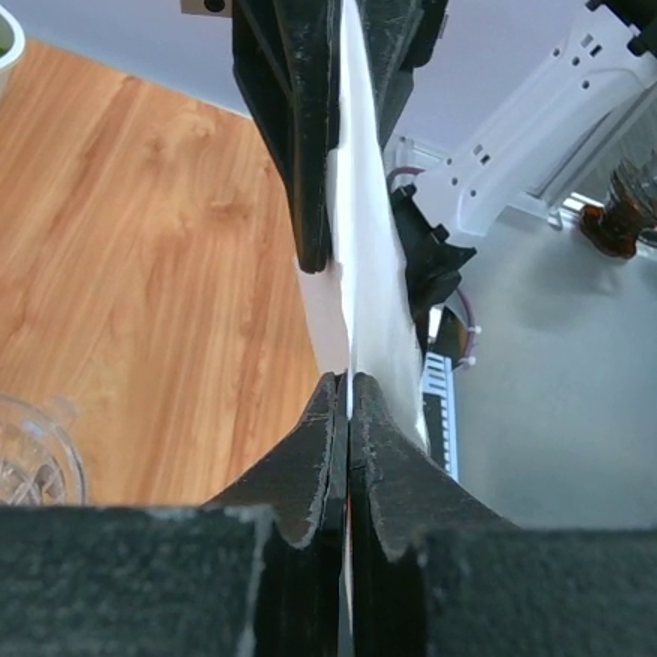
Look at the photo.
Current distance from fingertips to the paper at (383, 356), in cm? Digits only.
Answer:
1.5
